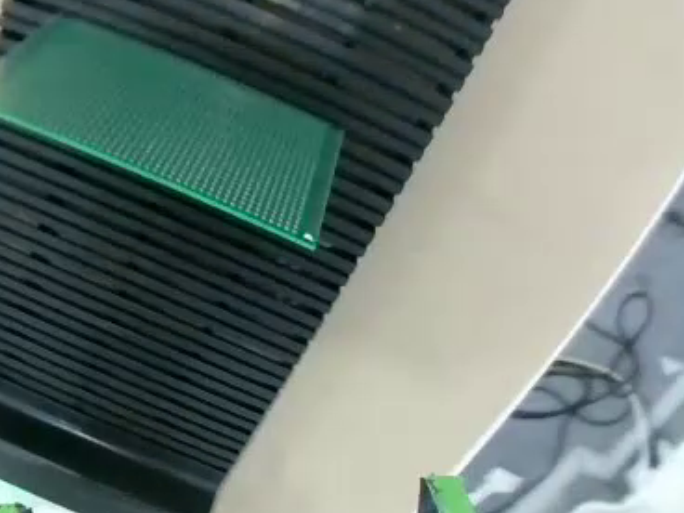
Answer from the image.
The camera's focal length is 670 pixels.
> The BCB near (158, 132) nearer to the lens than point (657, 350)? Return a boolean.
True
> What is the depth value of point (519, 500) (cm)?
Around 169.0 centimetres
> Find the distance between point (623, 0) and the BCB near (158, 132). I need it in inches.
Around 7.6 inches
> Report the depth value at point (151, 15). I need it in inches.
Around 9.4 inches
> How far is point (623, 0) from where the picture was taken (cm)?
Around 25.1 centimetres
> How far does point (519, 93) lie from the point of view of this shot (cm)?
Around 27.1 centimetres
